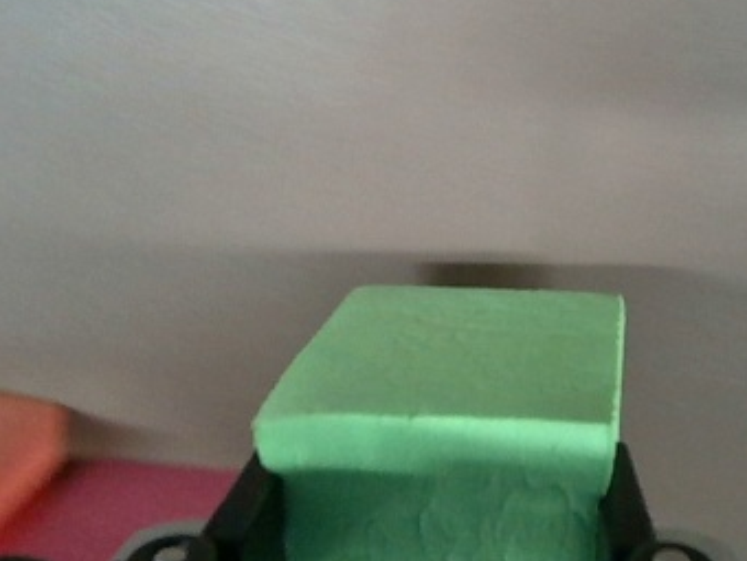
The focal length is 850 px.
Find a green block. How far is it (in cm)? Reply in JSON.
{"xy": [438, 432], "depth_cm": 13.2}
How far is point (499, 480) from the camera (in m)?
0.133
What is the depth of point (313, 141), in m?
0.213
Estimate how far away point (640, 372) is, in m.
0.224
